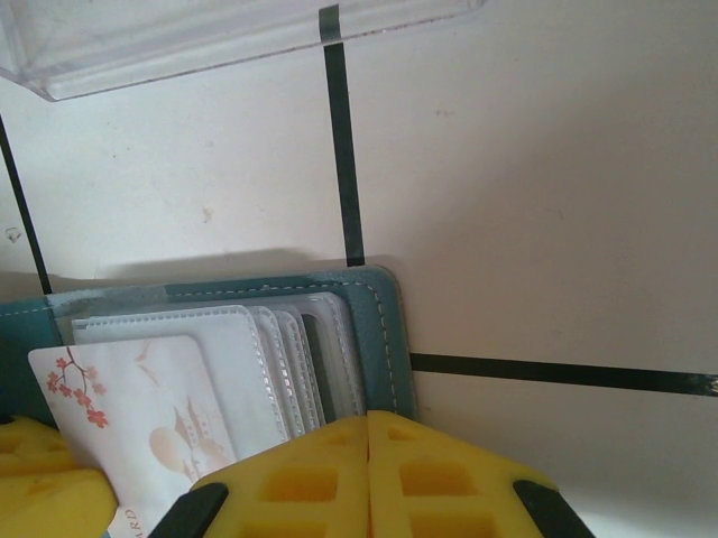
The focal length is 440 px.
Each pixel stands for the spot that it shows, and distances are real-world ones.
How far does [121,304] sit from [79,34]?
6.3cm

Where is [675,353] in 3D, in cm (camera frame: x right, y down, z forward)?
(5.3, 1.3, 7.3)

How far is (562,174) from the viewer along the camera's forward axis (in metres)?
0.072

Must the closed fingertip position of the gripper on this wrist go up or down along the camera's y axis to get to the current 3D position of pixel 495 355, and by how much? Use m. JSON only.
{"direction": "up", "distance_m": 0.019}

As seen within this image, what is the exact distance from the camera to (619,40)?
0.064 meters

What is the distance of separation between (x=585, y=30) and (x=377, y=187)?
41 millimetres

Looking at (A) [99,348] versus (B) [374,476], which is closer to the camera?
(B) [374,476]

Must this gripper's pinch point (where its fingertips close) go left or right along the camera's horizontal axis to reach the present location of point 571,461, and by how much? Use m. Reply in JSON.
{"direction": "right", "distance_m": 0.039}

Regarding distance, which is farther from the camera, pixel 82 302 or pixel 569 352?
pixel 82 302

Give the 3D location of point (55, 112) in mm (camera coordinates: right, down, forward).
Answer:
(-75, -40, 109)

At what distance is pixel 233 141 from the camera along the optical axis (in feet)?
0.304

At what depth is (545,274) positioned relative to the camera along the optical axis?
0.077 metres

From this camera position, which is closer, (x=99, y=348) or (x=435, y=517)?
(x=435, y=517)

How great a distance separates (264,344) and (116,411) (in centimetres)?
4.9

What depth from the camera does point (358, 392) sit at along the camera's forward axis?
0.091 metres

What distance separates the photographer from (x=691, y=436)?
0.249 feet

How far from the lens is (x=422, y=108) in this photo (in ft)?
0.253

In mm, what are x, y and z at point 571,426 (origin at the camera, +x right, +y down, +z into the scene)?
(40, 29, 83)

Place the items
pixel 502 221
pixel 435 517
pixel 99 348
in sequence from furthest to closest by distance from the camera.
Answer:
1. pixel 99 348
2. pixel 502 221
3. pixel 435 517

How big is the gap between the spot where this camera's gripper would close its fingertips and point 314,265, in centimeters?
3.8

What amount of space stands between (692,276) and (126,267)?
12.2 cm

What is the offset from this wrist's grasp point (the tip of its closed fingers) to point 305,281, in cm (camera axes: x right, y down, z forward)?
(-1.3, -3.3, 0.1)

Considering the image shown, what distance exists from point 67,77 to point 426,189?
0.293 ft

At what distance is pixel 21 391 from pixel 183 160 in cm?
9.3

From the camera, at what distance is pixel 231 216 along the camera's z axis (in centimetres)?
9.8

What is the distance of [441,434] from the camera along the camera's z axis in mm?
78

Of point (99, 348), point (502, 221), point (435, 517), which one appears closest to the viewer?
point (435, 517)
